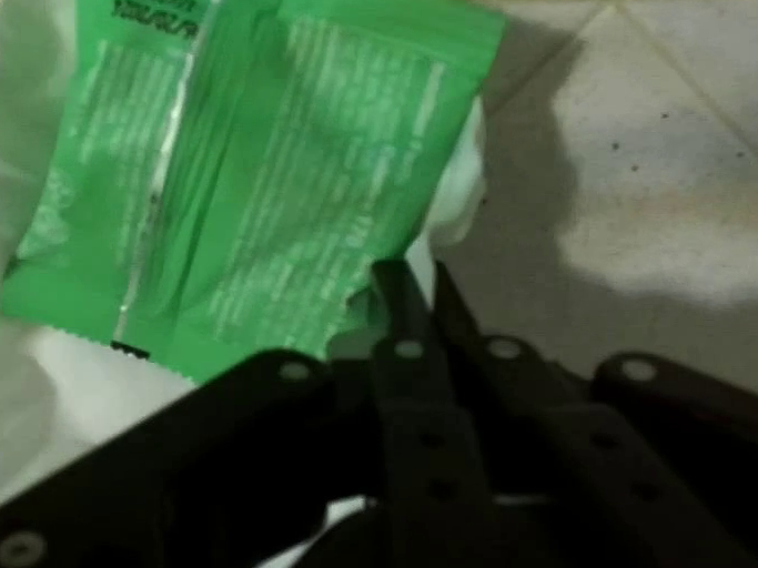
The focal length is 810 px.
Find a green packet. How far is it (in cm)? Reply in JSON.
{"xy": [274, 89], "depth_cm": 16.6}
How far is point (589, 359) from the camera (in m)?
0.204
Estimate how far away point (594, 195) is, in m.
0.191
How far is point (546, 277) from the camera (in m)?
0.198
